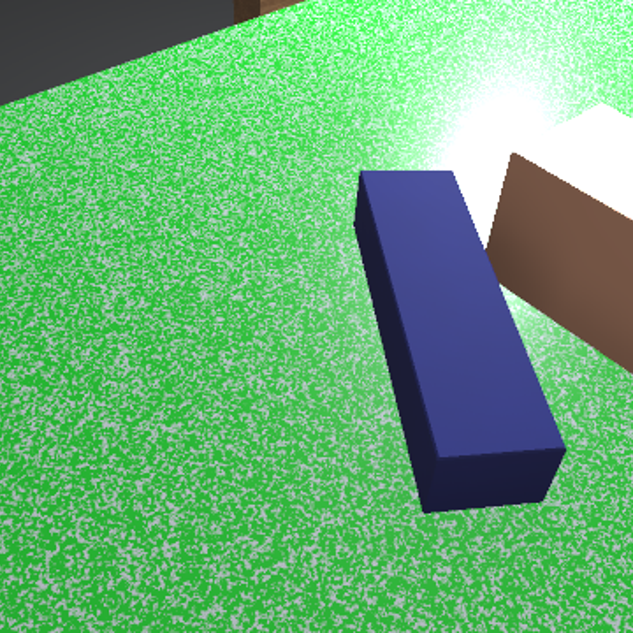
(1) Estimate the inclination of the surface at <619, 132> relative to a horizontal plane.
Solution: ~0°
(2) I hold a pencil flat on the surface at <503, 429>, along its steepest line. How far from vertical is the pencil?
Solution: ~90°
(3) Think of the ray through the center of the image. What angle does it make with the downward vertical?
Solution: ~45°
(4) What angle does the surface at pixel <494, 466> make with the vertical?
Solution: ~0°
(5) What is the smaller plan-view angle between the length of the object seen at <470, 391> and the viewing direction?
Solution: ~10°
